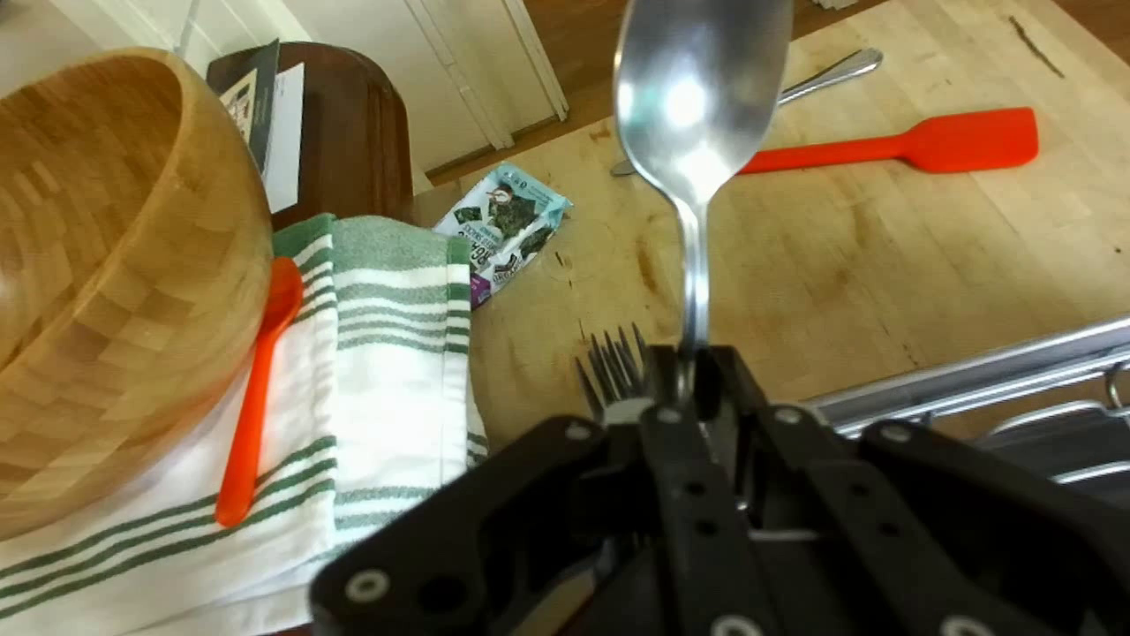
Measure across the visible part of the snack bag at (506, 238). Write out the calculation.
Real size: about 8.7 cm
Opposite edges: (465, 195), (529, 262)
Size in the image = sqrt((529 - 465)^2 + (262 - 195)^2) = 93 px
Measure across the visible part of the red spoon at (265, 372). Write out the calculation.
Real size: about 15.5 cm
Opposite edges: (230, 526), (292, 259)
Size in the image = sqrt((292 - 230)^2 + (526 - 259)^2) = 274 px
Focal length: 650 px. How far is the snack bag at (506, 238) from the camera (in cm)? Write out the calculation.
Distance from the camera = focal length * real size / size in the image = 650 * 8.7 / 93 = 60.8 cm
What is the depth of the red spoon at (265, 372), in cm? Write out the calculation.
Distance from the camera = focal length * real size / size in the image = 650 * 15.5 / 274 = 36.8 cm
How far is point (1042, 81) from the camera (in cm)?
49.9
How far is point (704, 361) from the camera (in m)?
0.163
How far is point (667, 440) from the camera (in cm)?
11.8
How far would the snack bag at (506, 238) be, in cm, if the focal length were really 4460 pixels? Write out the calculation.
Distance from the camera = focal length * real size / size in the image = 4460 * 8.7 / 93 = 417.2 cm
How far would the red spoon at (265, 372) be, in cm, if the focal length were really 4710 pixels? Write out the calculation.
Distance from the camera = focal length * real size / size in the image = 4710 * 15.5 / 274 = 266.4 cm
